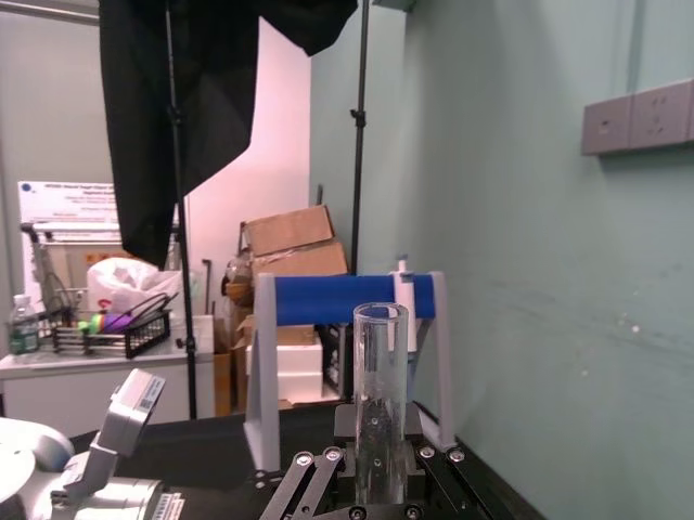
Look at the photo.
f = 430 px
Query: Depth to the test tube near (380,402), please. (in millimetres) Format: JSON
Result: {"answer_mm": 142}
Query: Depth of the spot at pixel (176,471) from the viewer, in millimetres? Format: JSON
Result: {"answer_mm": 589}
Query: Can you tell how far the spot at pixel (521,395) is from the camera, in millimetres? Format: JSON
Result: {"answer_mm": 964}
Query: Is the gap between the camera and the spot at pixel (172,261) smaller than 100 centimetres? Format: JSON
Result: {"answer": false}
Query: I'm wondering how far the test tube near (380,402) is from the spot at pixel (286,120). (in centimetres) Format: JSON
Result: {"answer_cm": 273.5}
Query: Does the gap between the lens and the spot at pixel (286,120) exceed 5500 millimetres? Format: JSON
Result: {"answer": false}
